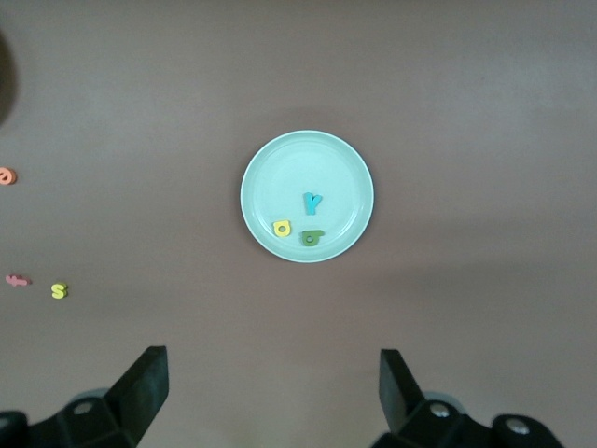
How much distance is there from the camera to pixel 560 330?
604 mm

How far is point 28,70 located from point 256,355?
0.56 m

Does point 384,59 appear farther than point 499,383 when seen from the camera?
No

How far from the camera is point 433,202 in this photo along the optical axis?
1.846 feet

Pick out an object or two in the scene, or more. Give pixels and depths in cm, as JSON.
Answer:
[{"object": "green plate", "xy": [270, 169], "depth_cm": 54.3}]

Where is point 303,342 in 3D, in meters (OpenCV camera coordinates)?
(0.005, 0.196, 0.608)

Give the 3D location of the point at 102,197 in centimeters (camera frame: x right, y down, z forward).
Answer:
(-31.0, -4.4, 55.9)

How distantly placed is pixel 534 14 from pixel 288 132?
15.37 inches

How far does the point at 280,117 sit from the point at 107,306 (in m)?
0.42

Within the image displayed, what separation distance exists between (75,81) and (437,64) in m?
0.53

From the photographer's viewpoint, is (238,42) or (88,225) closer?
(238,42)

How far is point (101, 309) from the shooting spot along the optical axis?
0.60m

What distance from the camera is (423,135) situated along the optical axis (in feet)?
1.78

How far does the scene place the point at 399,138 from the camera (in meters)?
0.54

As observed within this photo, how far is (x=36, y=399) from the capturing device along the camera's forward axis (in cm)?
62.7

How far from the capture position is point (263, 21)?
512mm

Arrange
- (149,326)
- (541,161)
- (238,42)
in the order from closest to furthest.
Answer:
(238,42) < (541,161) < (149,326)

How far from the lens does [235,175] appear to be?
554mm
